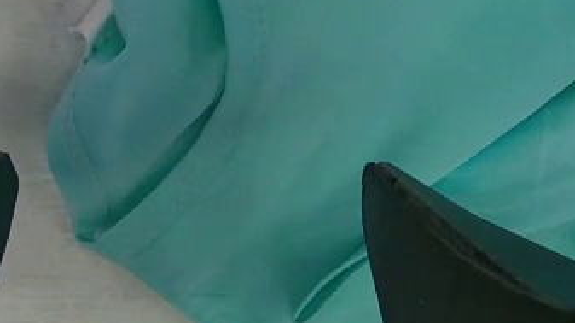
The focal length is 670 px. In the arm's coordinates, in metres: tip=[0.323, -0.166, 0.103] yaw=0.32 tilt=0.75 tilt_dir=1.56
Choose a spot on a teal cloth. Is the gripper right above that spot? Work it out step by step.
Teal cloth: pixel (509, 19)
Going straight down, the gripper lands at: (138, 118)
Offset right in the image ≈ 0.136 m
Offset up in the image ≈ 0.029 m
Image right, in the arm's axes = (cos(yaw), sin(yaw)) = (cos(0.32), sin(0.32)) = (0.949, 0.315)
Image up, in the arm's axes = (-sin(yaw), cos(yaw)) = (-0.315, 0.949)
Move = offset right · image right + offset up · image up = 0.136 · (0.949, 0.315) + 0.029 · (-0.315, 0.949) = (0.120, 0.070) m
Target = tip + move = (0.323, -0.166) + (0.120, 0.070) = (0.443, -0.096) m
Length of the move = √(0.120² + 0.070²) = 0.139 m
Lined up (within 0.02 m)? 0.139 ≥ 0.02, so no
